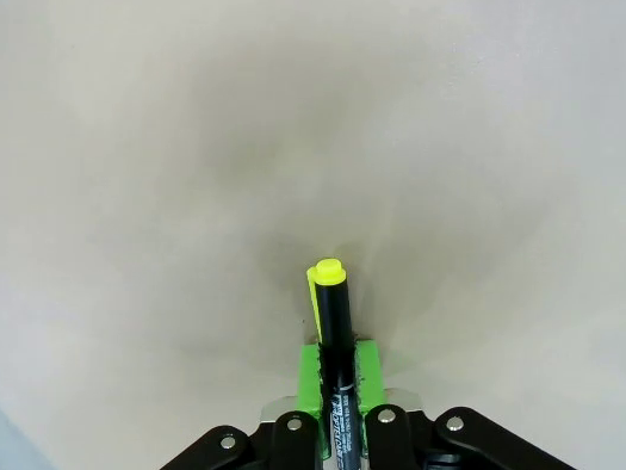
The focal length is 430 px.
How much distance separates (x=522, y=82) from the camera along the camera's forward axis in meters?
0.12

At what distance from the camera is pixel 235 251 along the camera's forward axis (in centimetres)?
14.8

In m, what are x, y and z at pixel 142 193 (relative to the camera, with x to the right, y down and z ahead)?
(-0.060, -0.015, 0.144)

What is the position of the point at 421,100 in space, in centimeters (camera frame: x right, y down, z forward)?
(3.3, -4.1, 12.5)

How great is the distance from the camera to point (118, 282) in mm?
157

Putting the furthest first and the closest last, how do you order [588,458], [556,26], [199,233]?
[588,458] → [199,233] → [556,26]

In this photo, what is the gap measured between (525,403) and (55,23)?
0.24m

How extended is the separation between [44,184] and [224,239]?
7.8 cm

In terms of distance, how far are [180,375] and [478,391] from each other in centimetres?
12.4

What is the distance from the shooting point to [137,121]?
13.5 centimetres

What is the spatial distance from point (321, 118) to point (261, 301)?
0.07m

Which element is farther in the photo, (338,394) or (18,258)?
(18,258)

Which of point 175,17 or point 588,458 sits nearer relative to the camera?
point 175,17

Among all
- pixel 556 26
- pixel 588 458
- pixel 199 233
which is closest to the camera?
pixel 556 26

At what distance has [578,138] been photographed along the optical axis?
0.12 m

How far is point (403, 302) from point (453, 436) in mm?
61

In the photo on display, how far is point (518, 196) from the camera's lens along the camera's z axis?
5.19 inches

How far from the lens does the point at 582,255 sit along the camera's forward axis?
136 millimetres

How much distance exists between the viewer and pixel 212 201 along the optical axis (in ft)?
0.47

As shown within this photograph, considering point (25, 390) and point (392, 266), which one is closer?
point (392, 266)

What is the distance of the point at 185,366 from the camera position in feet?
0.55

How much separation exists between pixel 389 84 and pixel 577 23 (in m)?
0.07

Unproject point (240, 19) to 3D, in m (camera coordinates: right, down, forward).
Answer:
(-0.022, -0.067, 0.121)
